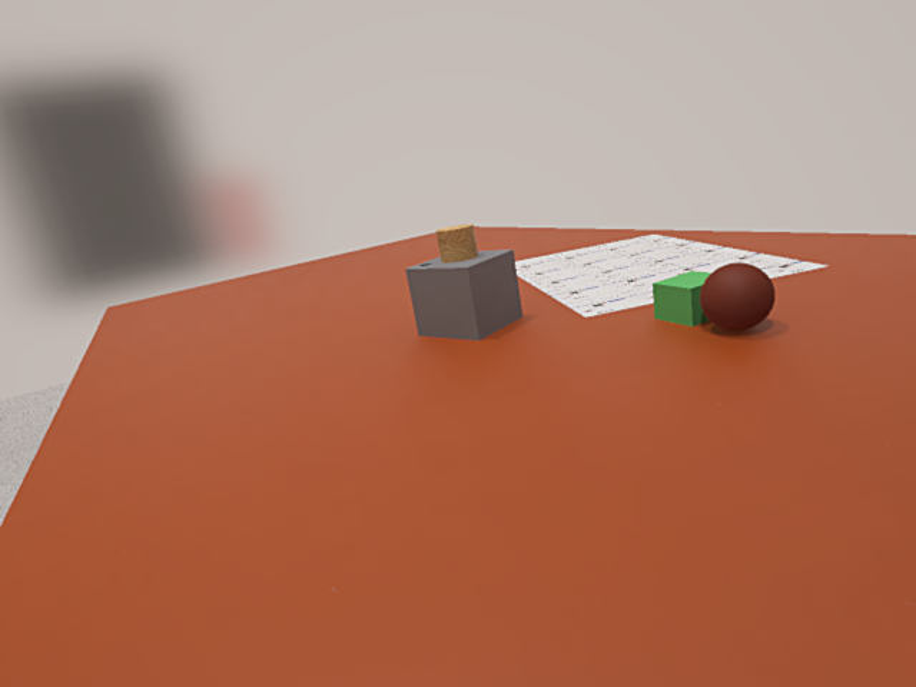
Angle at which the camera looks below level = 17°
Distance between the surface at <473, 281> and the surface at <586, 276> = 7.8 inches
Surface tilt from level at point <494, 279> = 90°
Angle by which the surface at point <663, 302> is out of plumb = 0°
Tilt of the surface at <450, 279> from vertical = 0°
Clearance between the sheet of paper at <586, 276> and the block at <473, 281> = 1.6 inches
